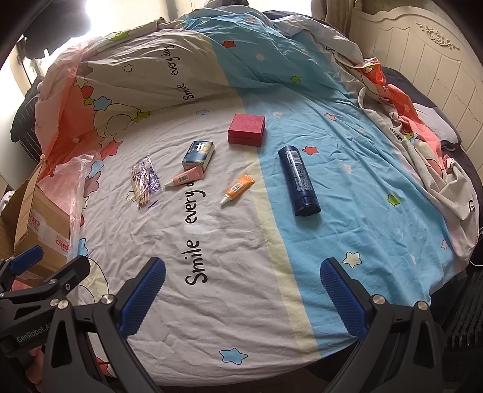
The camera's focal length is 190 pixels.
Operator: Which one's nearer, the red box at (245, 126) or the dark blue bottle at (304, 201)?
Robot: The dark blue bottle.
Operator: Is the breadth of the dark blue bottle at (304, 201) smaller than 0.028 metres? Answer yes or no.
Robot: No.
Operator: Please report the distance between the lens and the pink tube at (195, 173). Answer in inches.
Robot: Roughly 12.9 inches.
